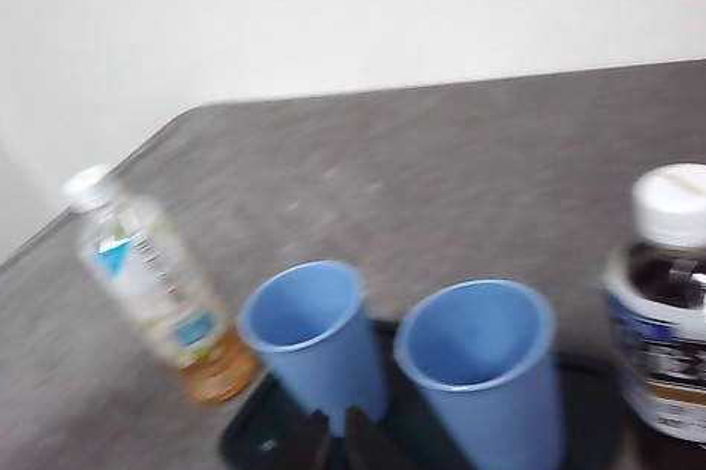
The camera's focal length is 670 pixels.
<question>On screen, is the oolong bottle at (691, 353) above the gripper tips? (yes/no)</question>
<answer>yes</answer>
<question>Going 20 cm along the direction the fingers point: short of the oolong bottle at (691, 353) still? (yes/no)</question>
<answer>no</answer>
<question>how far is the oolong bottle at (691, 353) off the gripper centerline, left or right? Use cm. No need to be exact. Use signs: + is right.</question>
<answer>13</answer>
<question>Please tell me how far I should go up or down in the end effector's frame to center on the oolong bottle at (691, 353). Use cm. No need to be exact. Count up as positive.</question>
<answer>-5</answer>
